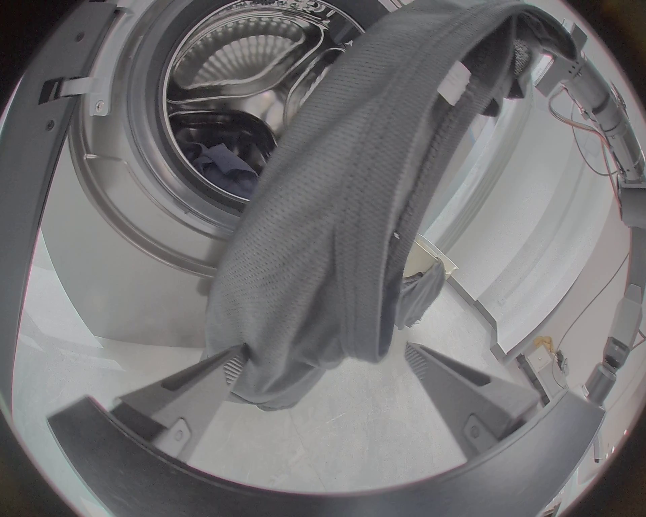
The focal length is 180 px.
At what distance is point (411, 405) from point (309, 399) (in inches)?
14.25

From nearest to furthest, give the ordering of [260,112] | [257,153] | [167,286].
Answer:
1. [167,286]
2. [260,112]
3. [257,153]

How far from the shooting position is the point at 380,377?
1.538 feet

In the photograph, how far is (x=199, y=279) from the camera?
0.206 metres

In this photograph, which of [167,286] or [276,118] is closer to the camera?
[167,286]

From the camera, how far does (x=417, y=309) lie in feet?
1.823

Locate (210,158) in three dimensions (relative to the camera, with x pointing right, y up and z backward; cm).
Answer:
(-16.4, 14.7, -21.0)

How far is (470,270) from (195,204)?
2.641 meters

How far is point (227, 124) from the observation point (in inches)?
12.10

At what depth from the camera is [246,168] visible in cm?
23.9

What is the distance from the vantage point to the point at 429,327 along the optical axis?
0.880 metres

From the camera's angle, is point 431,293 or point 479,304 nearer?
point 431,293

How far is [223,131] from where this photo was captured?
320mm

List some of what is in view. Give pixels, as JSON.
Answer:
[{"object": "drum", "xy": [249, 54]}]

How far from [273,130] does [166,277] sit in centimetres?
37.7

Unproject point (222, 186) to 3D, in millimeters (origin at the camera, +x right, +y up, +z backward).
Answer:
(-146, 105, -225)

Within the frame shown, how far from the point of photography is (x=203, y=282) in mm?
212

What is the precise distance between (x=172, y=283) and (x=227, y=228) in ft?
0.384
